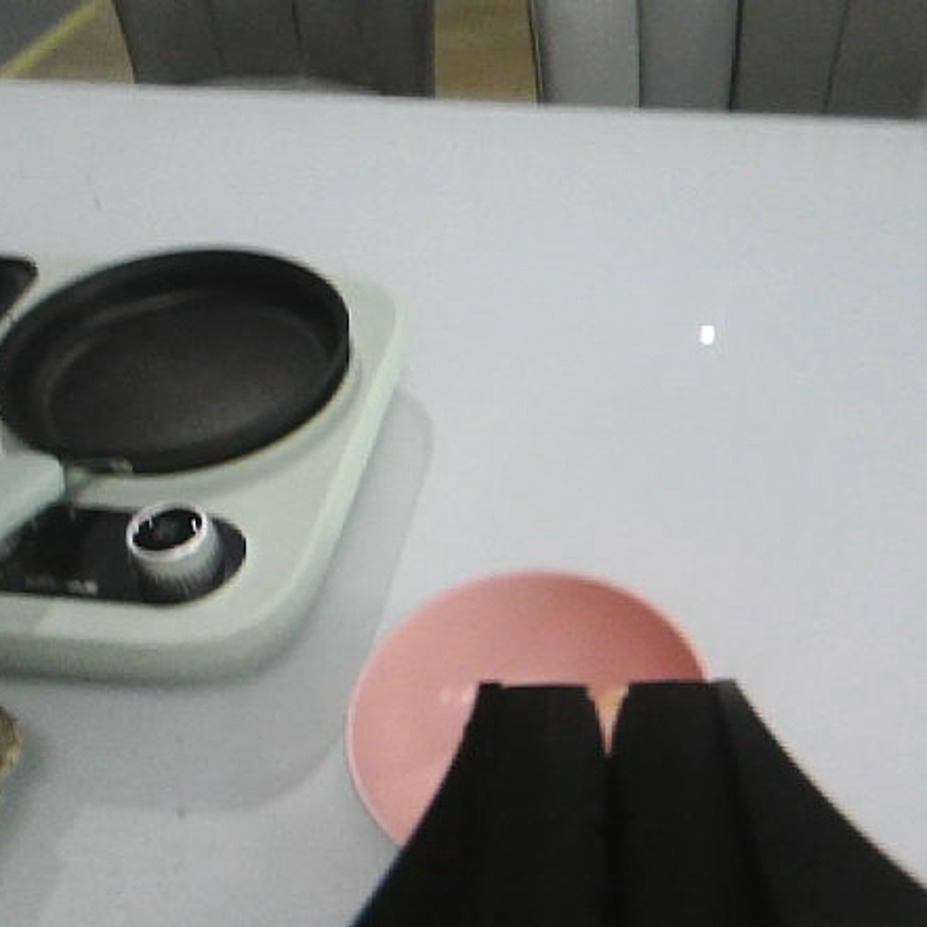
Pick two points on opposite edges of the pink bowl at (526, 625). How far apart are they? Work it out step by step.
Physical span ≈ 12.7 cm
Opposite edges: (349, 757), (639, 599)
Span in pixels = √((639 - 349)² + (757 - 599)²) = 330 px
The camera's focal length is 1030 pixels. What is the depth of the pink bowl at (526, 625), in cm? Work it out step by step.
Depth = focal length × physical span / span in pixels = 1030 × 12.7 / 330 = 39.6 cm
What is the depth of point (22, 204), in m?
0.738
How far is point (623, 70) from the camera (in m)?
1.109
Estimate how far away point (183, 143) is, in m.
0.806
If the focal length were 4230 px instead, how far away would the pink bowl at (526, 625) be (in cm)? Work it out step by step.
Depth = focal length × physical span / span in pixels = 4230 × 12.7 / 330 = 162.8 cm
